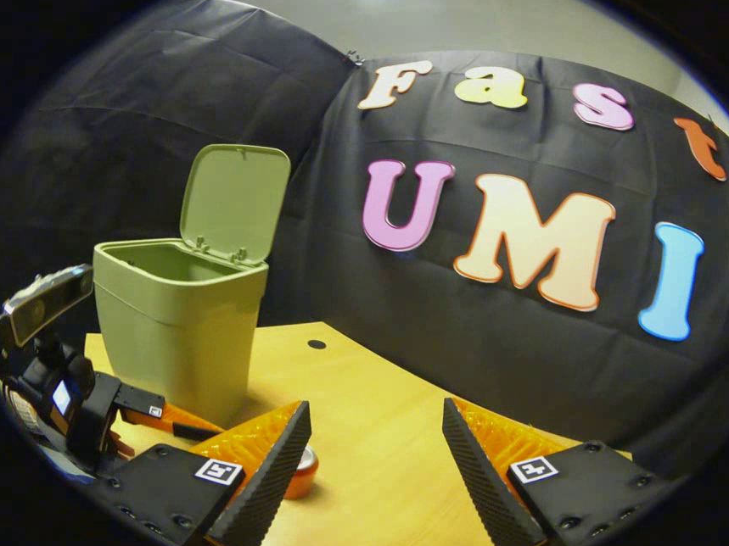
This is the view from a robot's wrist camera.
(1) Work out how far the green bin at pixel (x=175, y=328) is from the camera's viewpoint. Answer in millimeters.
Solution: That's 223 mm.
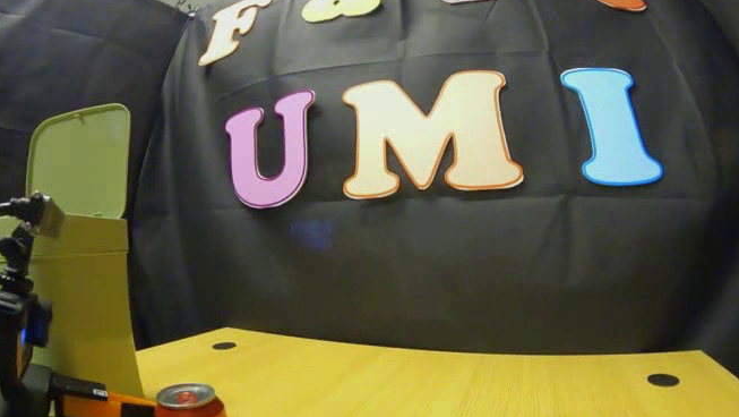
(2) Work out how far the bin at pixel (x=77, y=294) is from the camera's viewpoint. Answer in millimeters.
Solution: That's 268 mm.
